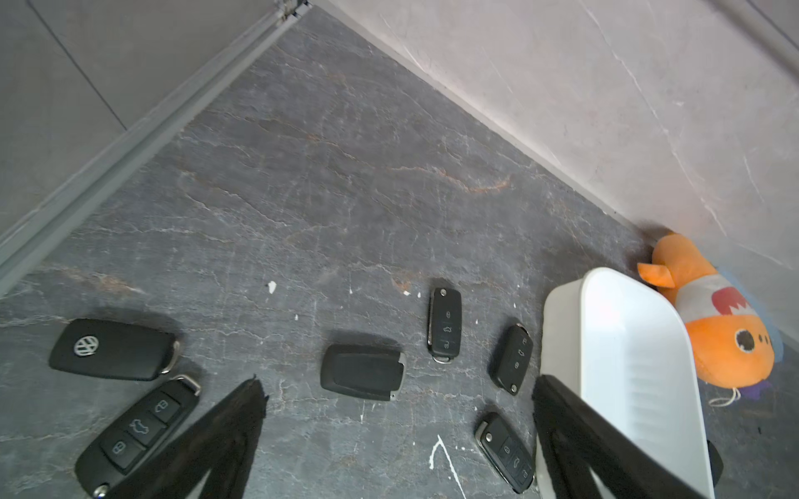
fingertip advance needed to reach the face-down key (millimeters): 105
the face-down key side relative to gripper (left/right): left
